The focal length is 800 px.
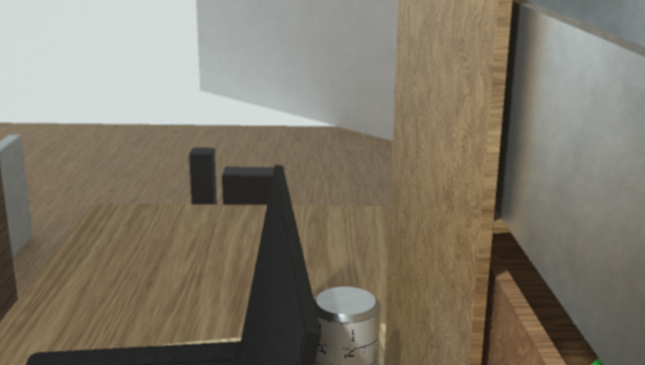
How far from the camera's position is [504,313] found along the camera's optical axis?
0.384 metres

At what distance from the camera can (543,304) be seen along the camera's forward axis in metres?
0.468

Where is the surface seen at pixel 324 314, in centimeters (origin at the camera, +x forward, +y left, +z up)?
(58.9, -0.2, -9.7)

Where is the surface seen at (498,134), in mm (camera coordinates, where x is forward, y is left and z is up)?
(369, -81, 22)

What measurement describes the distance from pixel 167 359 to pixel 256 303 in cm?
11.6

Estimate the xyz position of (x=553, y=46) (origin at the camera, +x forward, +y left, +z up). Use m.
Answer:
(0.311, -0.090, 0.053)

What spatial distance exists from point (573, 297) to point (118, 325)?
2.085ft

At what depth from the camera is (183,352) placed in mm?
763

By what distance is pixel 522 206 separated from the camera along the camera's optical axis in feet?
1.160

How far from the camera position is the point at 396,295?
0.670m

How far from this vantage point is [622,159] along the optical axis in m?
0.249

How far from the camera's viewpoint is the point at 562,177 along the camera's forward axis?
30.2 cm

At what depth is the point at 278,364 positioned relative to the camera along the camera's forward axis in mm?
528

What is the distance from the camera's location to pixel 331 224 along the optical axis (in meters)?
1.107
